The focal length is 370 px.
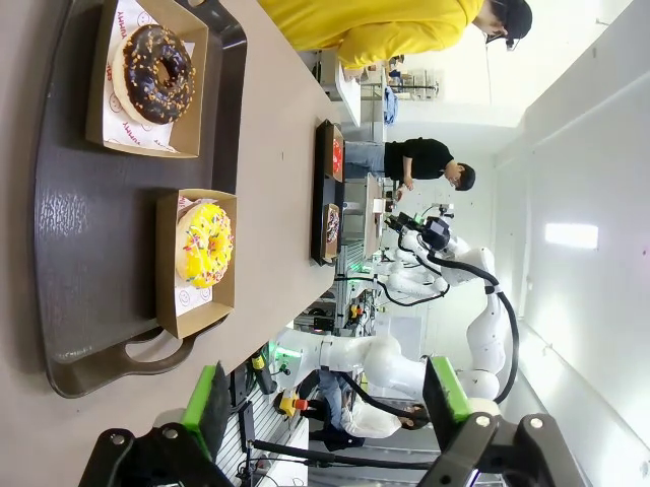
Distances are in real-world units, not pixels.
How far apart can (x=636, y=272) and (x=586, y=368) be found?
968 millimetres

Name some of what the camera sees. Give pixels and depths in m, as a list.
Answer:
- chocolate donut (153, 74): 0.253 m
- yellow donut (204, 245): 0.367 m

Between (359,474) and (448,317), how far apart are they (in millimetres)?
2216

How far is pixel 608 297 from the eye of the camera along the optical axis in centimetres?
219.1

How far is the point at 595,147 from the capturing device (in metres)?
2.393

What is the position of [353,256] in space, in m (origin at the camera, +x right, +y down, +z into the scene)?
(0.236, 0.061, 2.910)

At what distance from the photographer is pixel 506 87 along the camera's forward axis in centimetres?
414.2

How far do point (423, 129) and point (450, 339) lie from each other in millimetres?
2805

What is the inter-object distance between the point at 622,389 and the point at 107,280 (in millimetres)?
2895

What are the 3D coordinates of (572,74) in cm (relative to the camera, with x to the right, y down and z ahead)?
(234.5, -164.6, 263.1)

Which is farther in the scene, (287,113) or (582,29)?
(582,29)

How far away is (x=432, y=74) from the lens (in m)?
4.439

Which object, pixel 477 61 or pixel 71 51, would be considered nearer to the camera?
pixel 71 51

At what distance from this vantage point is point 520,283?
402.1cm

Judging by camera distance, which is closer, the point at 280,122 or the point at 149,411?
the point at 149,411

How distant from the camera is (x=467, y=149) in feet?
15.732

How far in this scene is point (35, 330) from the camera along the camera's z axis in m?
0.200

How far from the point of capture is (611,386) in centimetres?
195.2
